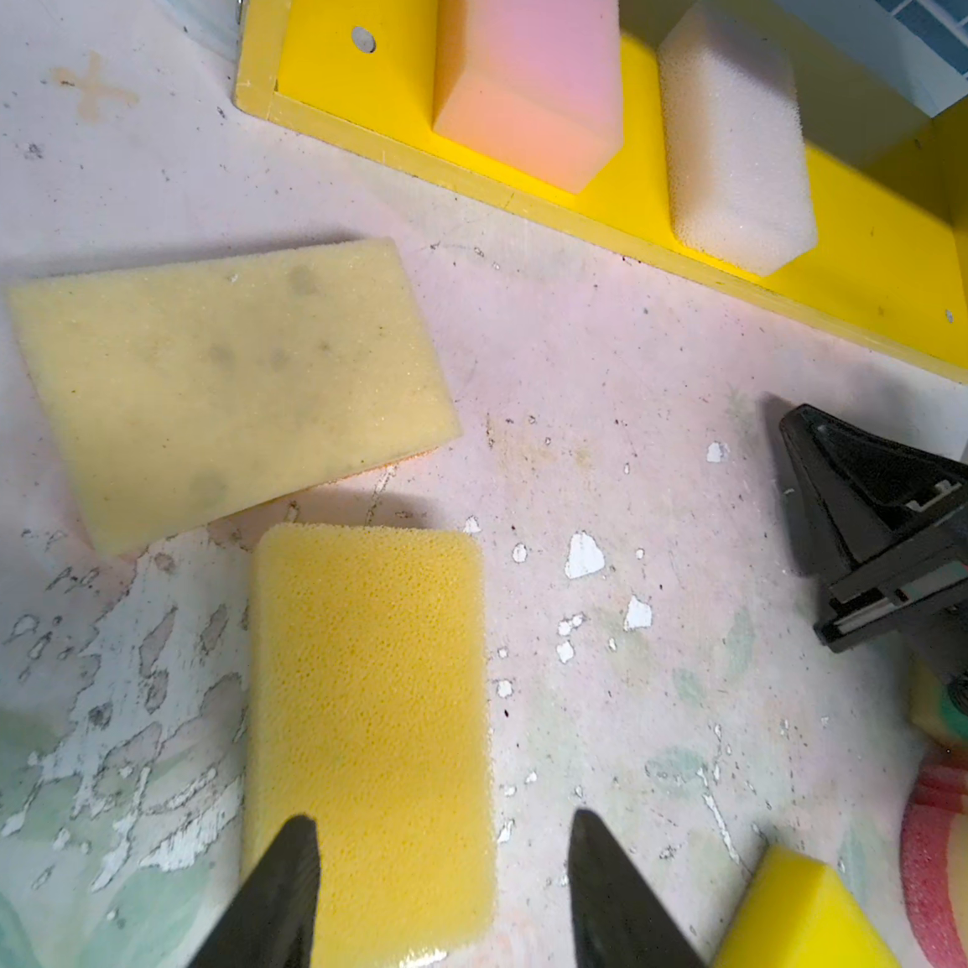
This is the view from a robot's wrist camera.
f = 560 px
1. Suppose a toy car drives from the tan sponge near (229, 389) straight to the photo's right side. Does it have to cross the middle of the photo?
yes
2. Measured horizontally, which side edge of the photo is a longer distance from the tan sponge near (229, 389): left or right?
right
